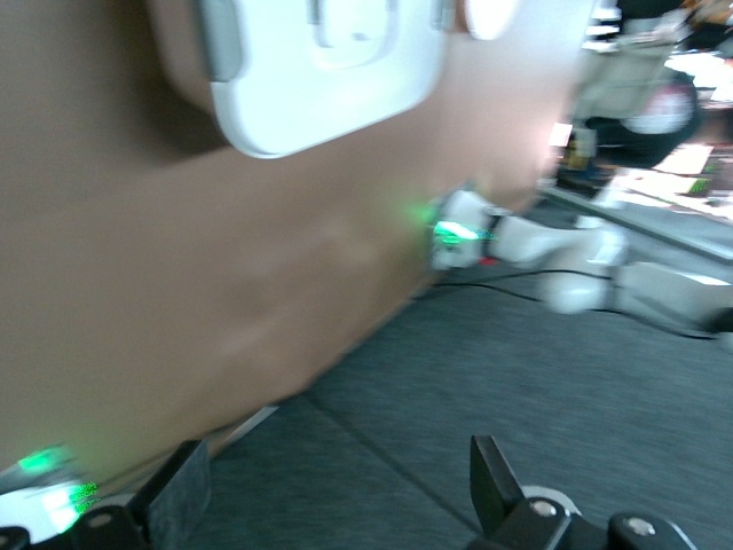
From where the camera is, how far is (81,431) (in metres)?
0.594

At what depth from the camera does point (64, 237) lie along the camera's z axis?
0.473m

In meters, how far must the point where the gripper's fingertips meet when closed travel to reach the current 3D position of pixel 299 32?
0.378

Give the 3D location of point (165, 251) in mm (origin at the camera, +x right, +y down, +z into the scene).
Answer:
(-266, -37, 573)

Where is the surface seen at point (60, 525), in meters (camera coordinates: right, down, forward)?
(-0.388, 0.307, 0.551)

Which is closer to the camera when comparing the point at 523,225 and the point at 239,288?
the point at 239,288

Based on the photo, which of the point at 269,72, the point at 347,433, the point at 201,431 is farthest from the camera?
the point at 347,433

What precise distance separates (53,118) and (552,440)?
99.4 cm

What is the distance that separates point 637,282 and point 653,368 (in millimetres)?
402

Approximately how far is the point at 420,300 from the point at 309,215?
1.887 feet

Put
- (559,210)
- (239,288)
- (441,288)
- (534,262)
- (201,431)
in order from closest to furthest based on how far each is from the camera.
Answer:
(239,288) < (201,431) < (534,262) < (441,288) < (559,210)

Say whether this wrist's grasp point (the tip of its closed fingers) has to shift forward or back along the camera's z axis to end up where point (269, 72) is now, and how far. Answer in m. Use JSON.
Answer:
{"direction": "forward", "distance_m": 0.237}

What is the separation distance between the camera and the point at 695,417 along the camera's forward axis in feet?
3.292

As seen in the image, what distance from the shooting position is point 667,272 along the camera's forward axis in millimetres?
830

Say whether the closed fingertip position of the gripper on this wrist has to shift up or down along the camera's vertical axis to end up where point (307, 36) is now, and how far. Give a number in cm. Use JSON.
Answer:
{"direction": "up", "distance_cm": 28.9}

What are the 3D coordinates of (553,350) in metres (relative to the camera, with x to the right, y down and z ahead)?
(0.473, 0.181, 1.142)

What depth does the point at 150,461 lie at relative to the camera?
0.718 meters

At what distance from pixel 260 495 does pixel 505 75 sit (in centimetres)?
106.2

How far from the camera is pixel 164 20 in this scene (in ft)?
1.406

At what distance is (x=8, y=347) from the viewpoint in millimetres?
478

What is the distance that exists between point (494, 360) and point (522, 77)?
0.728 m

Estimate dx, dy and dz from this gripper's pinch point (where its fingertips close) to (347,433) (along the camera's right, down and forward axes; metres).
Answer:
(-0.037, 0.255, 0.751)

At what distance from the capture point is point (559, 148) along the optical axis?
160.7 cm

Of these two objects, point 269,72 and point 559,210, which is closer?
point 269,72

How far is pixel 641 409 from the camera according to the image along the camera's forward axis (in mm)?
1012

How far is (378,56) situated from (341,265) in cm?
45.6

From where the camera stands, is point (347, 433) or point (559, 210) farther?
point (559, 210)
